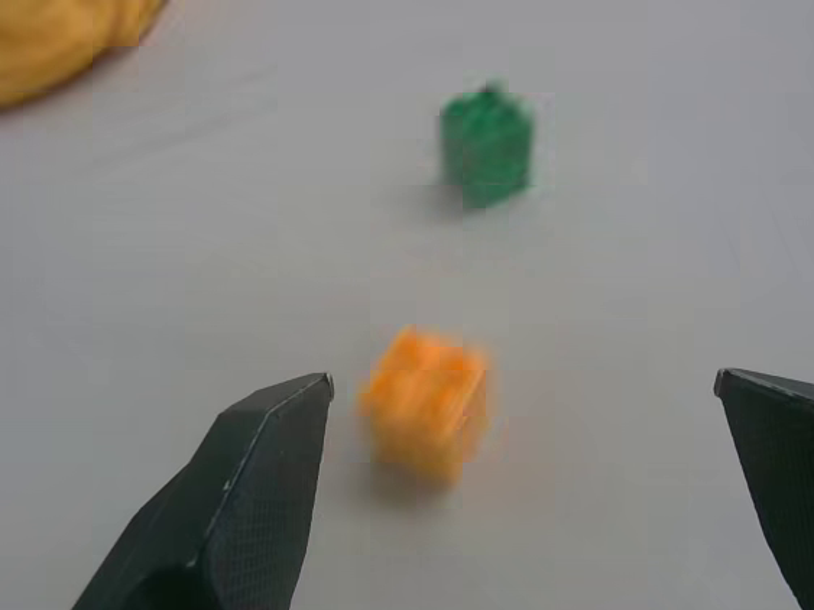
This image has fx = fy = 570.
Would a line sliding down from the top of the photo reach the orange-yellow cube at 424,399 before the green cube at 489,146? no
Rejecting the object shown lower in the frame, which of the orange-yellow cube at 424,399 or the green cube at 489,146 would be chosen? the green cube
